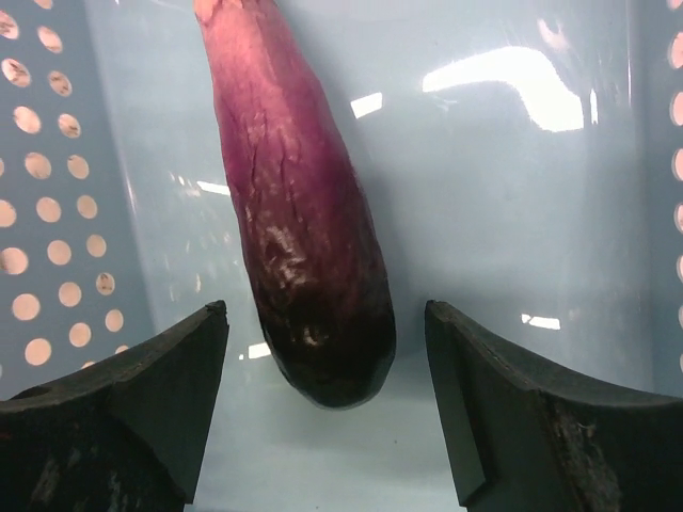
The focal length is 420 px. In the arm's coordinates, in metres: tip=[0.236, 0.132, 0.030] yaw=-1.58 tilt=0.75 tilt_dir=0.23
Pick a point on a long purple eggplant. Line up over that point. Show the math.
Long purple eggplant: at (312, 251)
Spot straight below the gripper: (328, 313)
Gap right in the picture: about 0.004 m
Gap up in the picture: about 0.026 m
Picture right, in the arm's axes = (cos(yaw), sin(yaw)) = (cos(-1.58), sin(-1.58)) = (-0.009, -1.000)
Picture up, in the arm's axes = (-sin(yaw), cos(yaw)) = (1.000, -0.009)
Move = gap right * picture right + gap up * picture up = 0.004 * (-0.009, -1.000) + 0.026 * (1.000, -0.009) = (0.026, -0.004) m
Target = tip + move = (0.236, 0.132) + (0.026, -0.004) = (0.262, 0.128) m
Distance to move = sqrt(0.026^2 + (-0.004)^2) = 0.026 m
Lined up before the move (within 0.02 m)? 0.026 >= 0.02, so no
